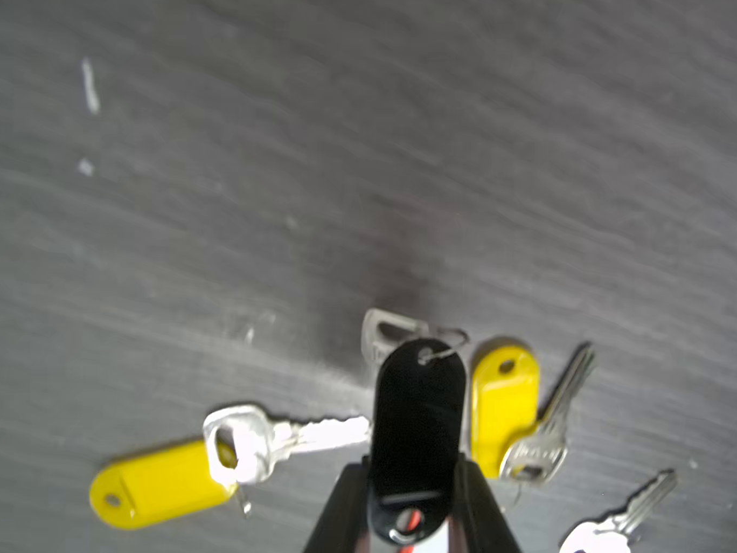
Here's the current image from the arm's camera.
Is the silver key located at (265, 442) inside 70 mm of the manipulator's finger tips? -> Yes.
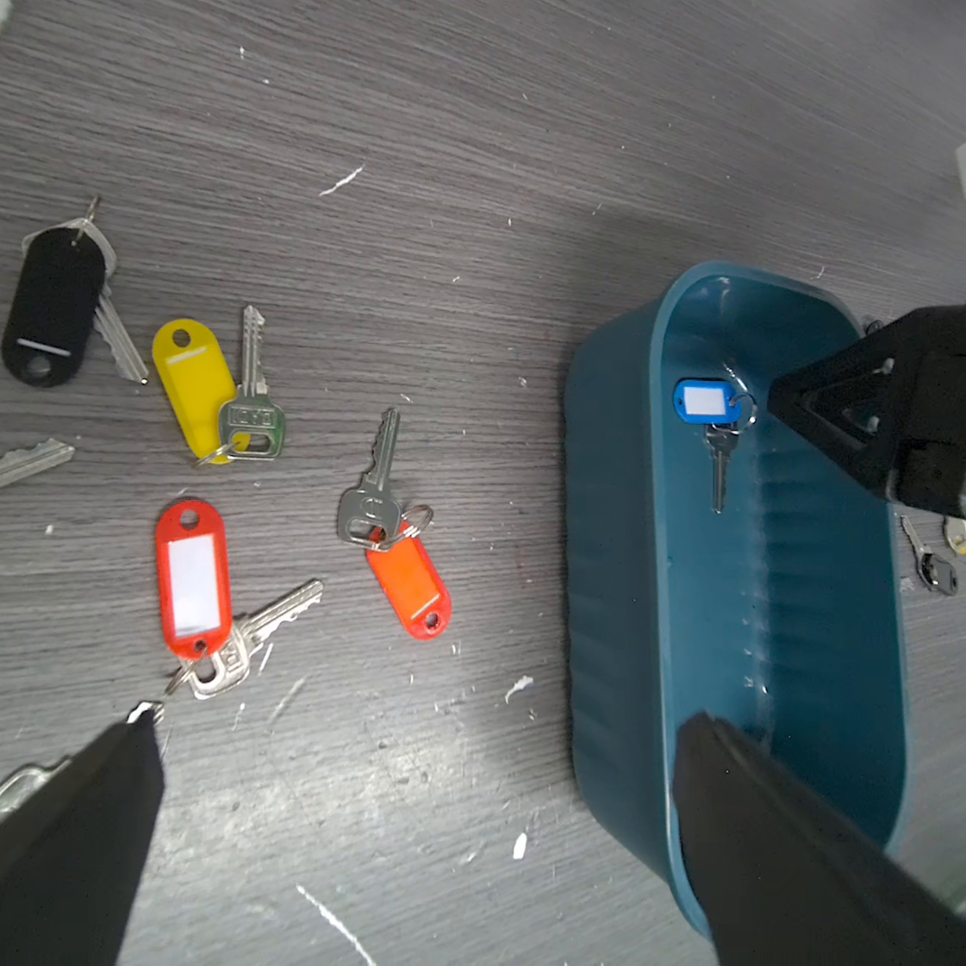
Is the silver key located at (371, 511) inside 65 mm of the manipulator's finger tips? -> No.
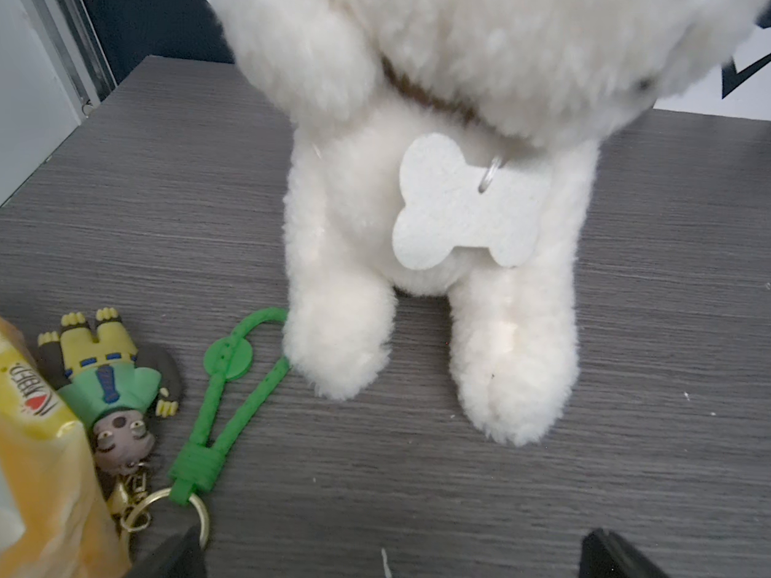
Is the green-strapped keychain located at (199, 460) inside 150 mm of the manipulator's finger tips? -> Yes.
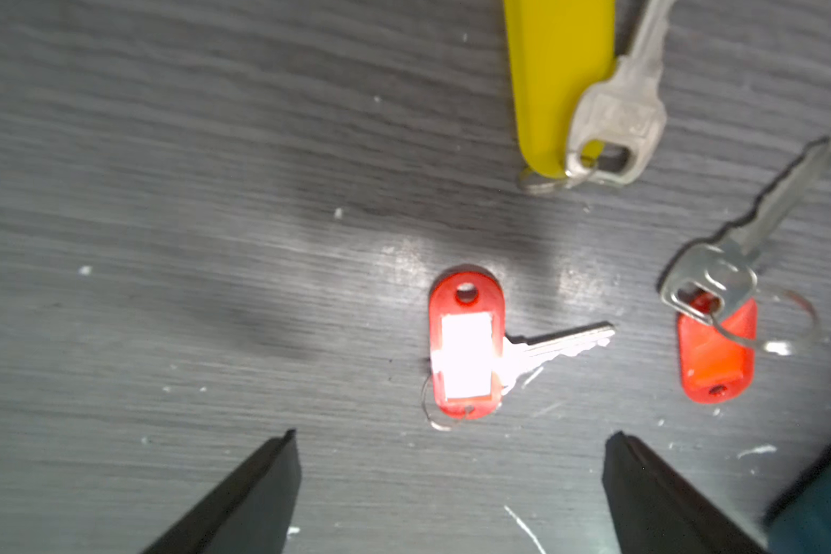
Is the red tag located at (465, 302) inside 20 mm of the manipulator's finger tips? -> No.
